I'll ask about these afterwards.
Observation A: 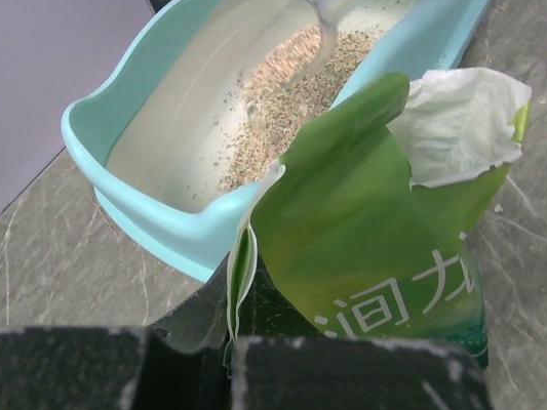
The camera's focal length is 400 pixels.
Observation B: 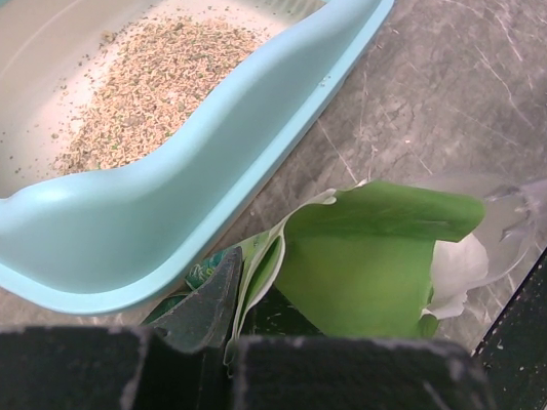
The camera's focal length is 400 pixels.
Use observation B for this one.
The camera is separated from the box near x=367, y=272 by 6.1 inches.
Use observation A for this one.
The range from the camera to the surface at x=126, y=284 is 20.0 inches.
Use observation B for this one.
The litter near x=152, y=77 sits 18.0 inches from the camera.
